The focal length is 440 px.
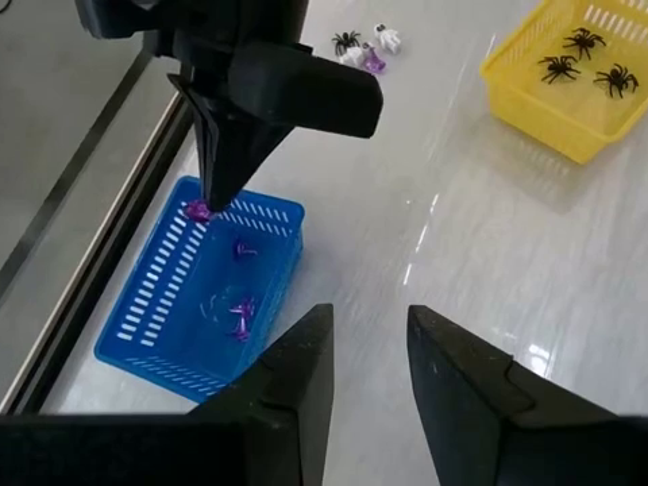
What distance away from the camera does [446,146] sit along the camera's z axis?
14.85 inches

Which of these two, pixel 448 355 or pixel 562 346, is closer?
pixel 448 355

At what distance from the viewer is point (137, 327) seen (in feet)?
1.115

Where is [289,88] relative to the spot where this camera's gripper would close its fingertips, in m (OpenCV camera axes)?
(-0.025, -0.078, 0.055)

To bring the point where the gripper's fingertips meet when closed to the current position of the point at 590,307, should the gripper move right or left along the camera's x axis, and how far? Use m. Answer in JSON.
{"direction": "right", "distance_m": 0.178}

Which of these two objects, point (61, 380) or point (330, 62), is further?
point (61, 380)

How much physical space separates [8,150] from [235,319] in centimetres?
185.5

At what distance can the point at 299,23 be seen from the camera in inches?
8.75

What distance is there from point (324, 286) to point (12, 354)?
1.459m

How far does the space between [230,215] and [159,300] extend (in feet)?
0.296

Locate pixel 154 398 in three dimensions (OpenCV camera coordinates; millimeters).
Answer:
(-136, 125, 350)

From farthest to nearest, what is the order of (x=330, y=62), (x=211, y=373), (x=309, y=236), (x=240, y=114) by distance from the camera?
1. (x=309, y=236)
2. (x=211, y=373)
3. (x=240, y=114)
4. (x=330, y=62)

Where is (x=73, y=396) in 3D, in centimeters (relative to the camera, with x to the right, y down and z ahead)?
(-21.0, 12.9, 36.7)

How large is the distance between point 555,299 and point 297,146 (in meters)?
0.252

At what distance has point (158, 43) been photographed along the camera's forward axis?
235 millimetres

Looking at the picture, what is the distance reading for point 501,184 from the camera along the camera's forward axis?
0.354m

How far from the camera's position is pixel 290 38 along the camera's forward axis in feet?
0.726

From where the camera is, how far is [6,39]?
1.984 meters

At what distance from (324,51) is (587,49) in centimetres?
24.2

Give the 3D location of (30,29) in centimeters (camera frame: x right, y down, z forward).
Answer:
(-132.0, -96.3, 197.7)

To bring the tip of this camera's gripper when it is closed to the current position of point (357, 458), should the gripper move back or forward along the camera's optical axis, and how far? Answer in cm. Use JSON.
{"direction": "forward", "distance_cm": 19.4}

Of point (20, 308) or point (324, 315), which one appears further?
point (20, 308)

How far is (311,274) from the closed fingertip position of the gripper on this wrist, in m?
0.253

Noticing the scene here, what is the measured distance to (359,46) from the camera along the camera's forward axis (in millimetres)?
435

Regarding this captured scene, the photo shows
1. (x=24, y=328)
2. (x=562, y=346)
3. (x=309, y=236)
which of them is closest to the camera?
(x=562, y=346)

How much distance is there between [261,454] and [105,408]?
37.9 centimetres

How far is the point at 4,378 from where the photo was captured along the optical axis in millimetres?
1357
